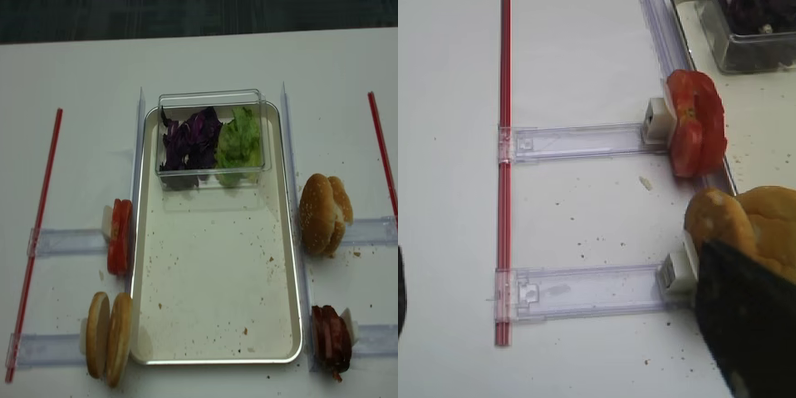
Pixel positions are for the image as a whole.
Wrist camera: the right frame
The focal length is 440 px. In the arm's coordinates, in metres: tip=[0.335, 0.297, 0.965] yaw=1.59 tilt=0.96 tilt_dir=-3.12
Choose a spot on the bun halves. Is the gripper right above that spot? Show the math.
Bun halves: at (765, 233)
Spot straight below the gripper: (549, 388)
Gap right in the image ≈ 0.137 m
Gap up in the image ≈ 0.077 m
Image right, in the arm's axes = (cos(yaw), sin(yaw)) = (cos(1.59), sin(1.59)) = (-0.019, 1.000)
Image up, in the arm's axes = (-sin(yaw), cos(yaw)) = (-1.000, -0.019)
Move = gap right · image right + gap up · image up = 0.137 · (-0.019, 1.000) + 0.077 · (-1.000, -0.019) = (-0.080, 0.136) m
New position = tip + move = (0.335, 0.297) + (-0.080, 0.136) = (0.255, 0.433) m
Length of the move = √((-0.080)² + 0.136²) = 0.158 m
Lined up (within 0.02 m)? 0.158 ≥ 0.02, so no
